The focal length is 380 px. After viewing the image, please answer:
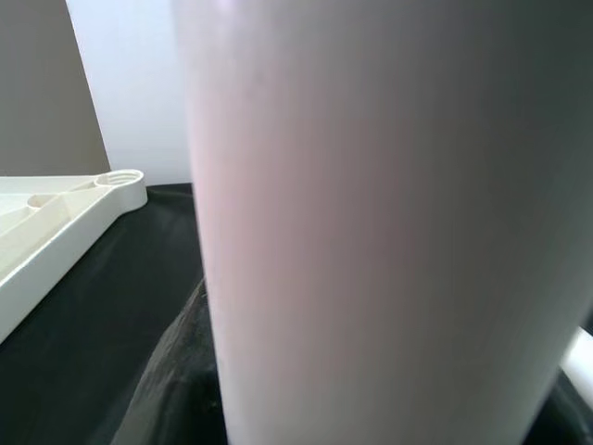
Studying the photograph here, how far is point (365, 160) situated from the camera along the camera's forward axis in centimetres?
5.1

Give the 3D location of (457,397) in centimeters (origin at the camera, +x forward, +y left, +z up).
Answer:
(6.4, -2.8, -3.1)

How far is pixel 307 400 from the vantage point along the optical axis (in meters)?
0.07

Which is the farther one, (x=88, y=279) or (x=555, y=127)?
(x=88, y=279)

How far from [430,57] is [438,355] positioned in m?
0.04

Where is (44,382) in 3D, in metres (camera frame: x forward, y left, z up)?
(0.249, 0.167, -0.109)

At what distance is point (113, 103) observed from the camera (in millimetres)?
499

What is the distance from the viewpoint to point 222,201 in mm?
63

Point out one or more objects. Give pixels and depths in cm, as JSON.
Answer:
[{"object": "leg", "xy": [371, 223], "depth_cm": 5.3}]

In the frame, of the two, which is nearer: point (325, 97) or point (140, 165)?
point (325, 97)

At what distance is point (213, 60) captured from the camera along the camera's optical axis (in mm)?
57

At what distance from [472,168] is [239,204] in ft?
0.11

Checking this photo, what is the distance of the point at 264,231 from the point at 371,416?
0.125 ft

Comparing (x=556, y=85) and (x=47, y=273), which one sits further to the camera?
(x=47, y=273)

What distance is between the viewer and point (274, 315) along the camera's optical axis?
6.2 cm

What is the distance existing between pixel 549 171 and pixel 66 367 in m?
0.31

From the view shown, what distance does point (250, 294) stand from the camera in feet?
0.21

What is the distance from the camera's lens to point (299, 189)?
54 millimetres
